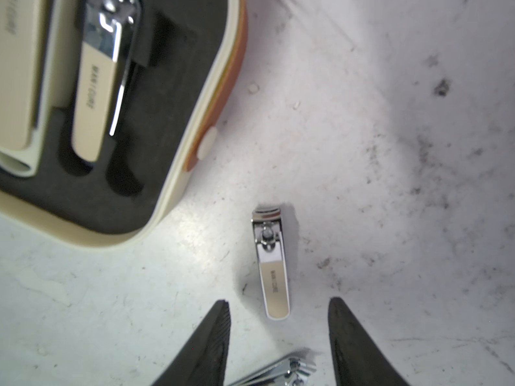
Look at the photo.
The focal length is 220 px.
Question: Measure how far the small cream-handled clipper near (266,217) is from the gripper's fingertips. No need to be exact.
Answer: It's 4cm.

